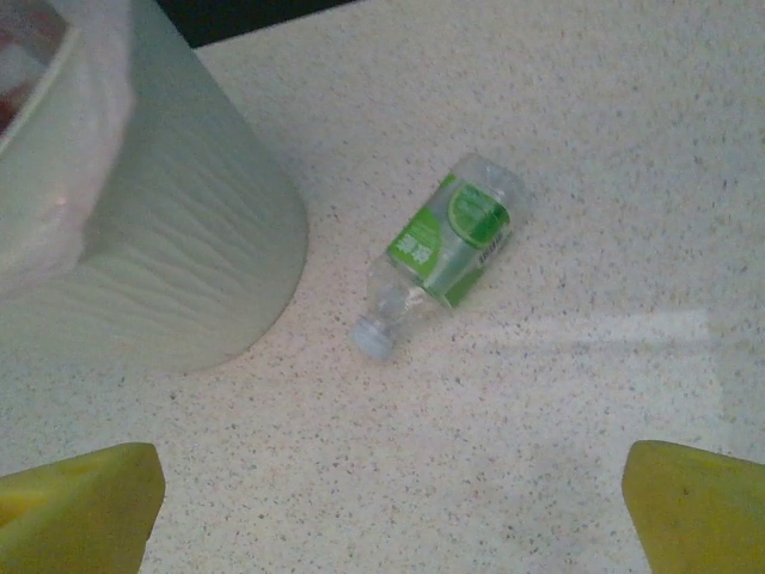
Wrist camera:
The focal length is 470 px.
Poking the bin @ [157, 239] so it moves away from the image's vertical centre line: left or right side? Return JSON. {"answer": "right"}
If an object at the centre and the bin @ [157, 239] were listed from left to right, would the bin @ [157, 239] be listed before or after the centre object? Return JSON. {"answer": "before"}
